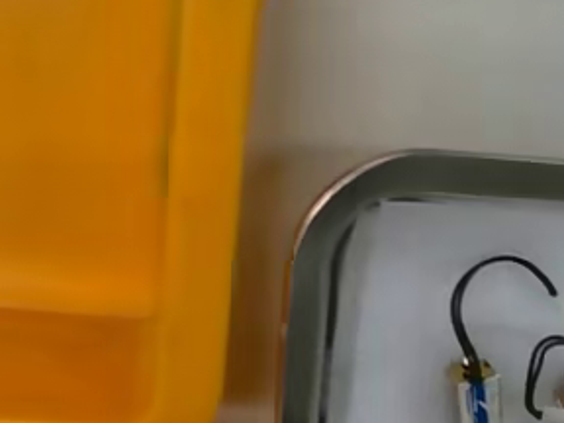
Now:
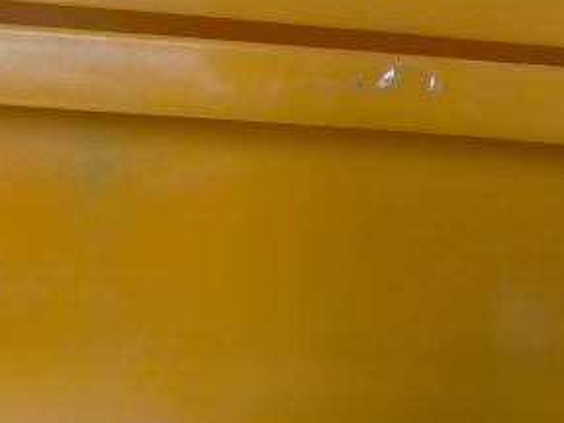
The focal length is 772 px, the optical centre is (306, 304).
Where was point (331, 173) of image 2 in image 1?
out of view
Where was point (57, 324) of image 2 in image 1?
out of view
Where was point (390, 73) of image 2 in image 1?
out of view
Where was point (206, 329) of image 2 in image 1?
out of view
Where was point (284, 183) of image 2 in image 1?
out of view
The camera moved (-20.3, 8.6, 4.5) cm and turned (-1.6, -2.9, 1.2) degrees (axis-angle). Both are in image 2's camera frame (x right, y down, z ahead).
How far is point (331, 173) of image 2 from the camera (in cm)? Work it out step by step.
Match in image 1: out of view, so can't triangulate
Depth ≈ 22.1 cm
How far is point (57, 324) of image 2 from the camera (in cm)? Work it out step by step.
Match in image 1: out of view, so can't triangulate
Depth ≈ 23.2 cm
